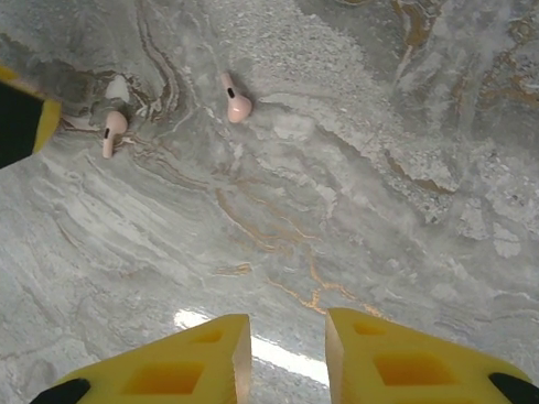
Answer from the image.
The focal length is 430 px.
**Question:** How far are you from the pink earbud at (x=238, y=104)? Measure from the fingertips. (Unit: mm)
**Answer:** The pink earbud at (x=238, y=104) is 174 mm away.

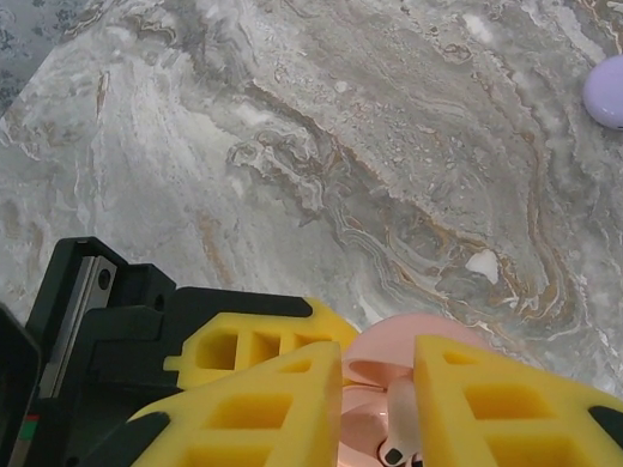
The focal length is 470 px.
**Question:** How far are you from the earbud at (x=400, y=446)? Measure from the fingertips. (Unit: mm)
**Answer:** The earbud at (x=400, y=446) is 35 mm away.

